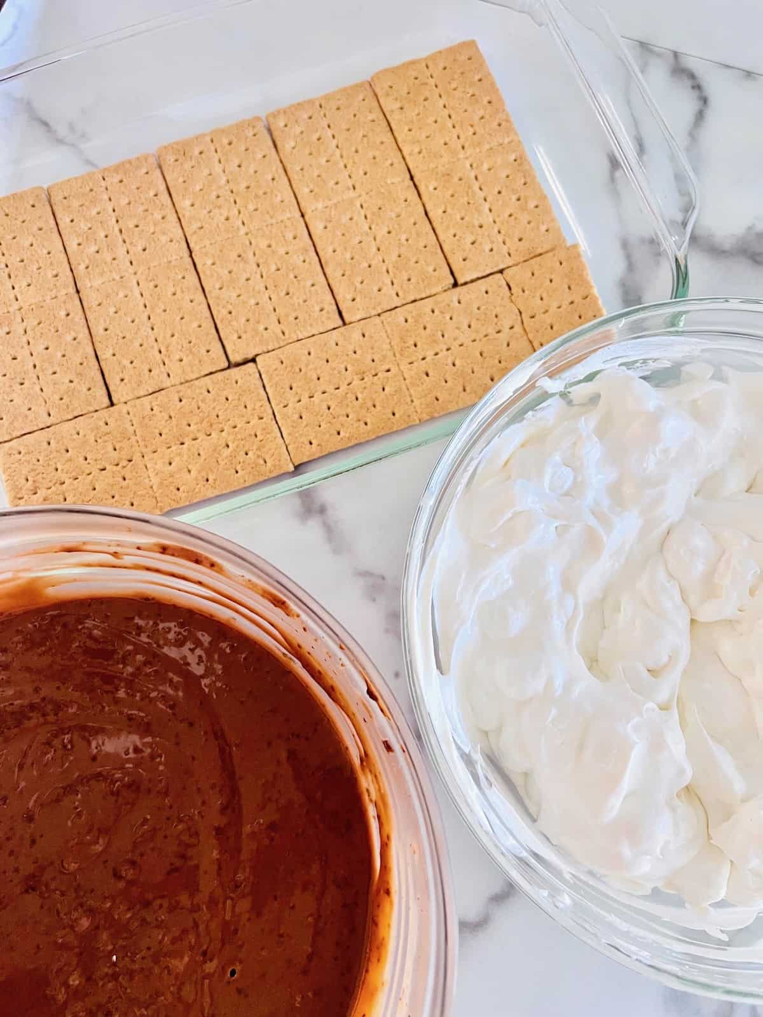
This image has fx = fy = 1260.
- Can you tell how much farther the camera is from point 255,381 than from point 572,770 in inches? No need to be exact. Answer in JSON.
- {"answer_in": 4}
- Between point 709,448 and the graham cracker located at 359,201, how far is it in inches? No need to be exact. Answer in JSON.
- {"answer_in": 9}
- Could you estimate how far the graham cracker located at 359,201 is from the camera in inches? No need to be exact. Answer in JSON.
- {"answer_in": 27}
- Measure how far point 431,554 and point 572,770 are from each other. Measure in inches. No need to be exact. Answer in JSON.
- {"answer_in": 5}
